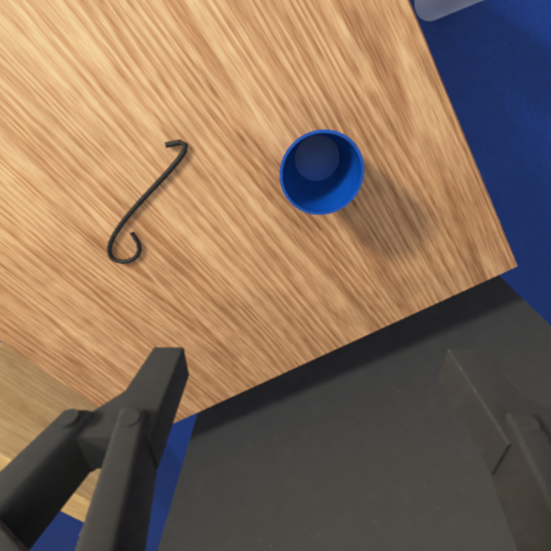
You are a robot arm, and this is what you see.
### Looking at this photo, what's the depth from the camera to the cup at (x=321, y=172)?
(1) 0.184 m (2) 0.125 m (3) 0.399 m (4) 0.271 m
3

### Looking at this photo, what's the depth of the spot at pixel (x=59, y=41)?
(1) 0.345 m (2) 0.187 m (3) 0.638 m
1

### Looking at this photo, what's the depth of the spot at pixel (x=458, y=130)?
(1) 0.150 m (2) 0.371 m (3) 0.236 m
2

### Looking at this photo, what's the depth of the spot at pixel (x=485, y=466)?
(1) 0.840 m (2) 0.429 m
2

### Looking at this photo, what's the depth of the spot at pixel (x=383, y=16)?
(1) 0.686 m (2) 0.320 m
2

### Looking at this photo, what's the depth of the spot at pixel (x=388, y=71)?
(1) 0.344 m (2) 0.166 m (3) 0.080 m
1

